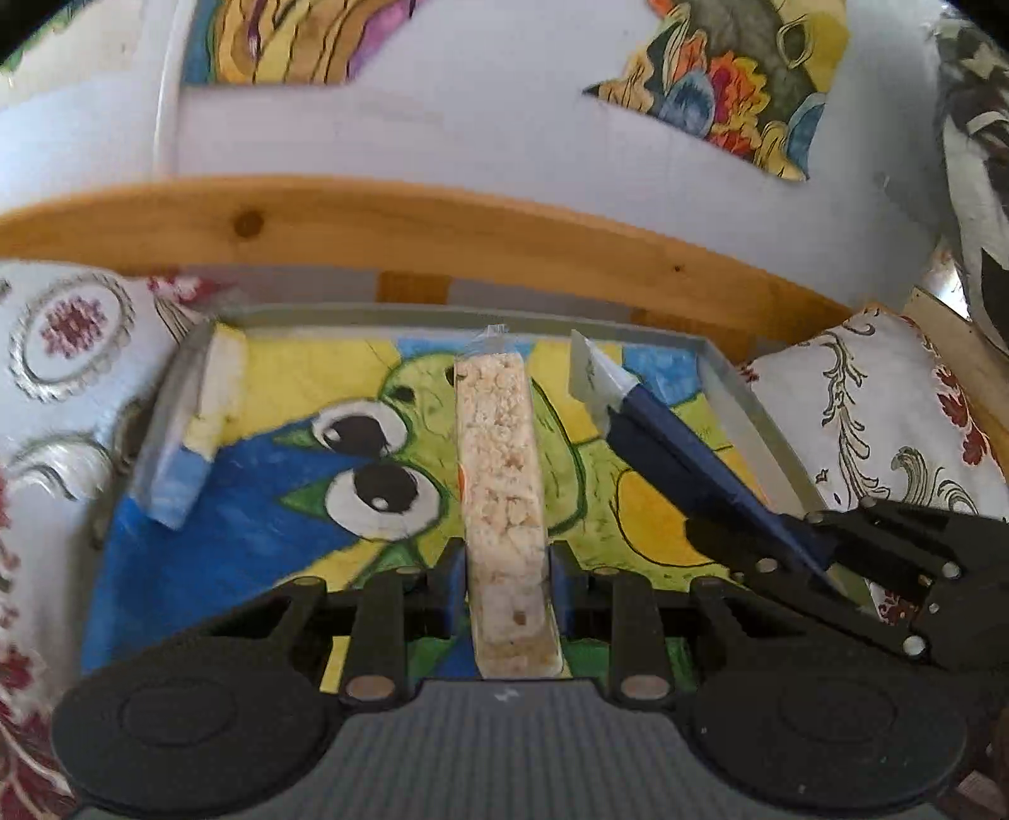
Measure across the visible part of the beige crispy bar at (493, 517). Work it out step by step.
Actual size: about 2.6 cm
Edges: (463, 521), (544, 512)
Size in the image = sqrt((544 - 463)^2 + (521 - 512)^2) = 81 px
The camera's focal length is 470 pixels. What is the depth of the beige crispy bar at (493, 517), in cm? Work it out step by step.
Depth = focal length * actual size / size in the image = 470 * 2.6 / 81 = 15.1 cm
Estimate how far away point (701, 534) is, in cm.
17.2
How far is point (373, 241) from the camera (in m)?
0.251
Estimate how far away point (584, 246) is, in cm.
28.0
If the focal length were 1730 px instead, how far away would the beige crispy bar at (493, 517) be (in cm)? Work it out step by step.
Depth = focal length * actual size / size in the image = 1730 * 2.6 / 81 = 55.5 cm
